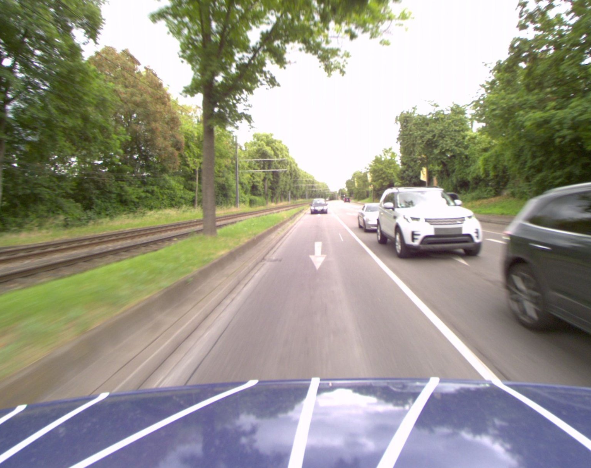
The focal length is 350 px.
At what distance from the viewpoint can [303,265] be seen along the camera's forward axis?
9.13m

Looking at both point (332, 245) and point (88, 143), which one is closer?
point (332, 245)

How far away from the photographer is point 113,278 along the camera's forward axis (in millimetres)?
6426

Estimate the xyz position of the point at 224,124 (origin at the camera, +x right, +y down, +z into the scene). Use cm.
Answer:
(-191, -301, 956)

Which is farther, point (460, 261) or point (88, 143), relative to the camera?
point (88, 143)

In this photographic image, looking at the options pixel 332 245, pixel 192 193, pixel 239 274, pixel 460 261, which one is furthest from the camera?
pixel 192 193

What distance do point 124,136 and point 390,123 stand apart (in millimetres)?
29594

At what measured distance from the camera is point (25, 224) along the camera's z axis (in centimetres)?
1877

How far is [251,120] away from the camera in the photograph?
416 inches

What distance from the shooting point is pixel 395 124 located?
41.2 meters

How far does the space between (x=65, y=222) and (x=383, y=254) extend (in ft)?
65.9

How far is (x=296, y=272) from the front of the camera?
8246mm

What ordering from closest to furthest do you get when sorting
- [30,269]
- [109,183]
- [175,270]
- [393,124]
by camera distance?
[175,270] → [30,269] → [109,183] → [393,124]

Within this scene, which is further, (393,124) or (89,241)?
(393,124)

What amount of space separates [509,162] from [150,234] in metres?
24.3

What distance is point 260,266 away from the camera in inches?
366

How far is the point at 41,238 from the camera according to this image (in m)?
17.0

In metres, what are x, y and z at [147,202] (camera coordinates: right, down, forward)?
(-12.02, -2.63, 29.65)

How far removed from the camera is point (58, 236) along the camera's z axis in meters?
17.8

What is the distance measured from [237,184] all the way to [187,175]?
1635 cm

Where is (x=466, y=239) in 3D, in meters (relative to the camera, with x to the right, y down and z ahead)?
(3.94, 0.12, 7.89)

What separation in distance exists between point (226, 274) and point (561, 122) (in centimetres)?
1423

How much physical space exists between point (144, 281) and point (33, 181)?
1640 cm
